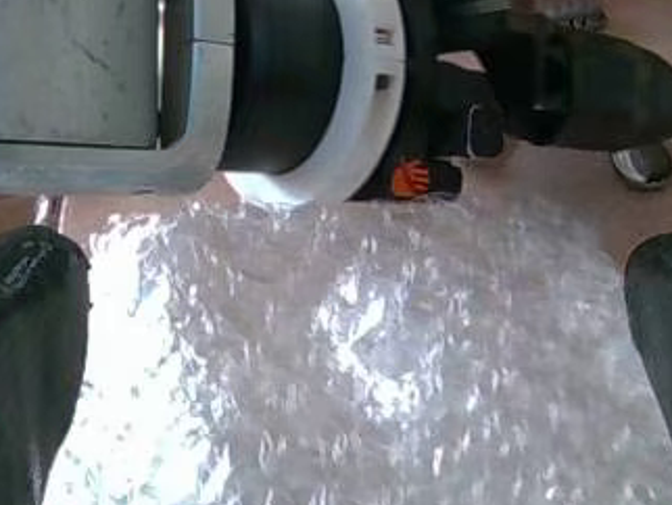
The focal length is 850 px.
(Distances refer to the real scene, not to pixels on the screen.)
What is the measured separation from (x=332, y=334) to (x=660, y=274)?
3.64 inches

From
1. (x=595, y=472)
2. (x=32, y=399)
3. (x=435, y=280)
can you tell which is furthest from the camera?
(x=435, y=280)

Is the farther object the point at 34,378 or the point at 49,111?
the point at 49,111

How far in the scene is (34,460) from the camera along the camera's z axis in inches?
3.21

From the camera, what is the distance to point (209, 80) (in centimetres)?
15.3

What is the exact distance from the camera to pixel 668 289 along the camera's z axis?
9.1 centimetres

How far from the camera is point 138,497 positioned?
162 mm

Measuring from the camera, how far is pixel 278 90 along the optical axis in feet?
0.541

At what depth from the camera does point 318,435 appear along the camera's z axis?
0.516ft

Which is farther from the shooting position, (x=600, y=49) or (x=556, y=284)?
(x=600, y=49)

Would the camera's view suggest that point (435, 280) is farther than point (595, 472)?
Yes

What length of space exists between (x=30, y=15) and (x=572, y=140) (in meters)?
0.133

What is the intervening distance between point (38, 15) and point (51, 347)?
73 millimetres

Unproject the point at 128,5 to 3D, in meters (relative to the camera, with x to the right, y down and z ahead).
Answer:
(-0.037, -0.044, 0.147)

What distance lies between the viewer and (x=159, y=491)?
161 millimetres

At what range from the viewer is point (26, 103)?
0.138 meters

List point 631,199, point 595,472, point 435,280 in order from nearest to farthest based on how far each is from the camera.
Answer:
point 595,472, point 435,280, point 631,199

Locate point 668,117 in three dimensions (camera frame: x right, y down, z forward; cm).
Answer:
(8.8, -3.6, 22.1)

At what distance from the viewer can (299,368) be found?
17.1cm

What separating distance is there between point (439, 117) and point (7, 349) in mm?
131

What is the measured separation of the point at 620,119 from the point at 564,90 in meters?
0.022

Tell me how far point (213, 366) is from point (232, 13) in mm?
73

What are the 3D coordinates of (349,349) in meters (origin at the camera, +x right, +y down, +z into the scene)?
(0.003, 0.020, 0.172)
